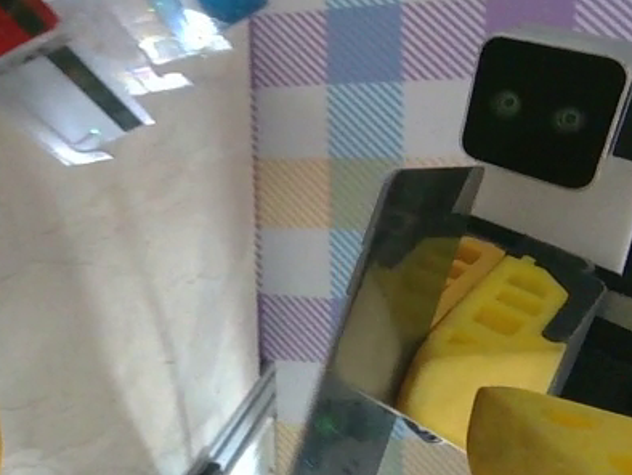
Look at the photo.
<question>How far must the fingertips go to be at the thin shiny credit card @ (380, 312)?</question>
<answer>43 mm</answer>
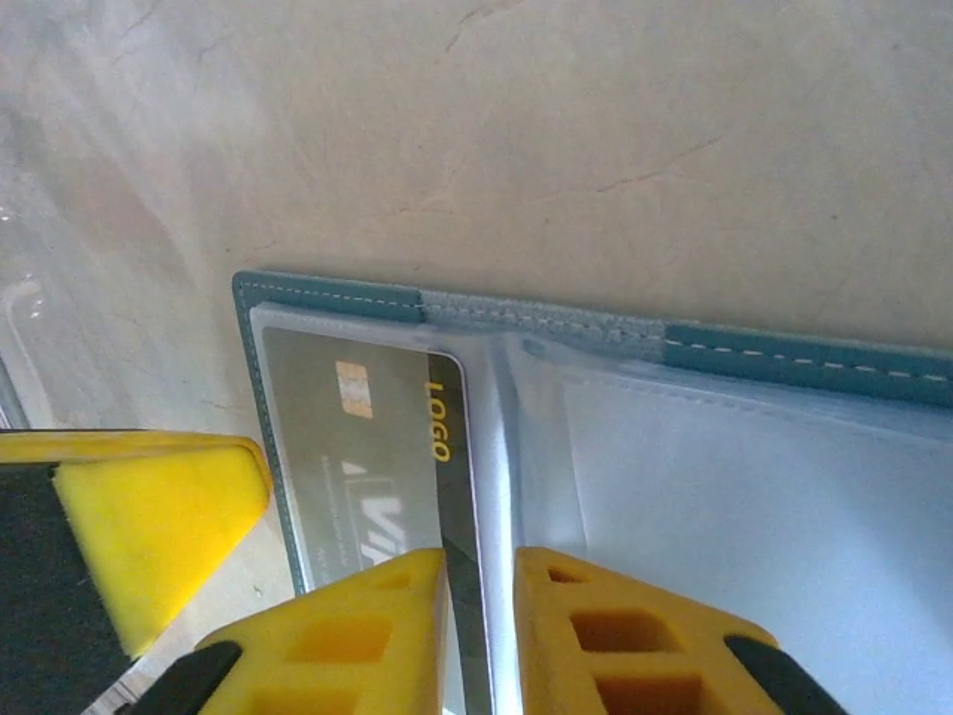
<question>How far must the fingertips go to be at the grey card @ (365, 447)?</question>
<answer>46 mm</answer>
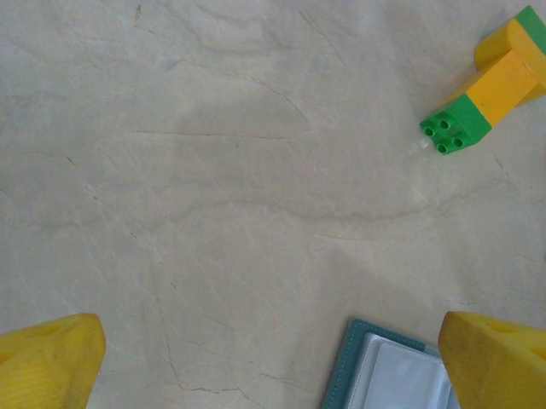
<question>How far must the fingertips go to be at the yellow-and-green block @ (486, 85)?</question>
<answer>239 mm</answer>
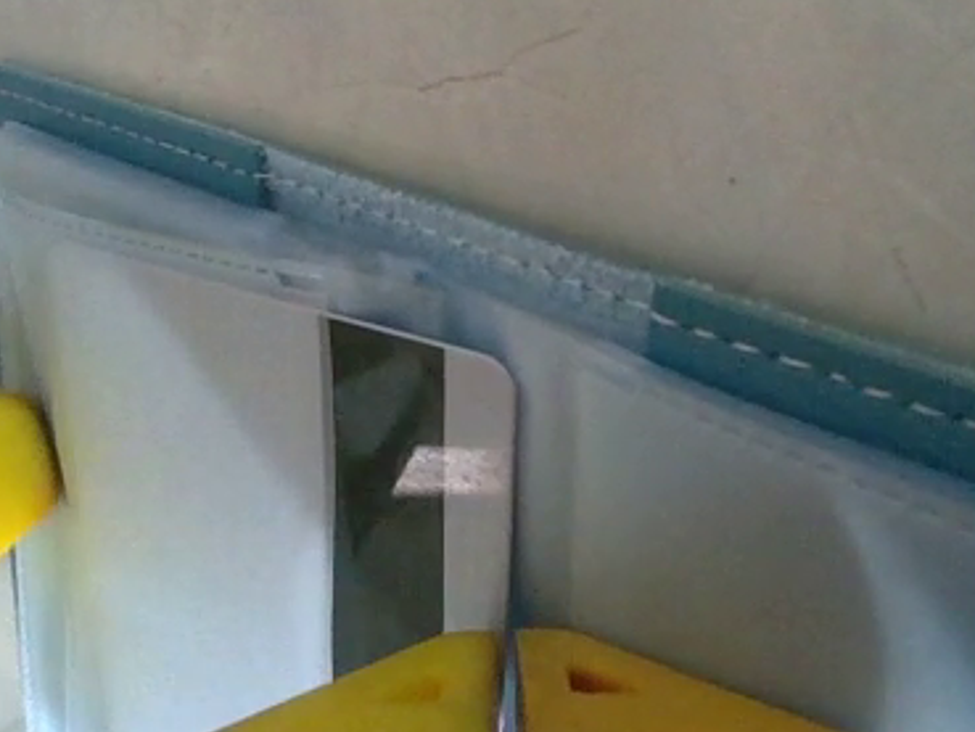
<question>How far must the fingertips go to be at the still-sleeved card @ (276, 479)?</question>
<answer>32 mm</answer>
